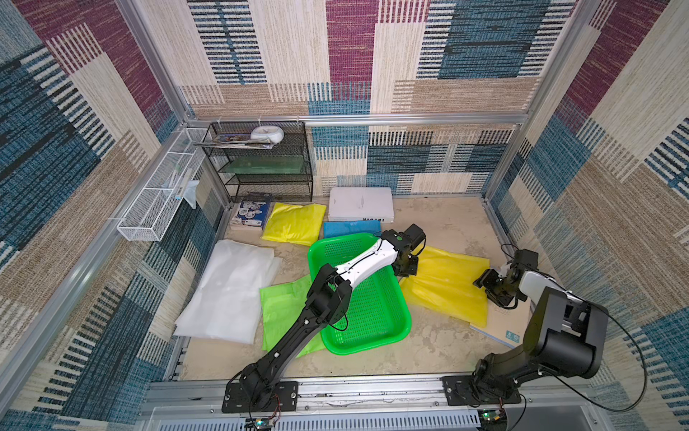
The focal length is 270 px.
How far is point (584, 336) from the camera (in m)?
0.45
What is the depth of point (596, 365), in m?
0.44
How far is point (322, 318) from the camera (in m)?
0.65
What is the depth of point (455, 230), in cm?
111.6
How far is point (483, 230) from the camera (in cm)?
112.6
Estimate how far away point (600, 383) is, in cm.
73.4
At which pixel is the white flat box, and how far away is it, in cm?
(345, 203), 116.1 cm
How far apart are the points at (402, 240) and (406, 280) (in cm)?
26.9
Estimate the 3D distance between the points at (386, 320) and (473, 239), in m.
0.50
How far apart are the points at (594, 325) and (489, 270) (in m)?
0.41
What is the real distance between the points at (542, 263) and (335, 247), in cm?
71.7
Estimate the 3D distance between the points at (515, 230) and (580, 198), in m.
0.33
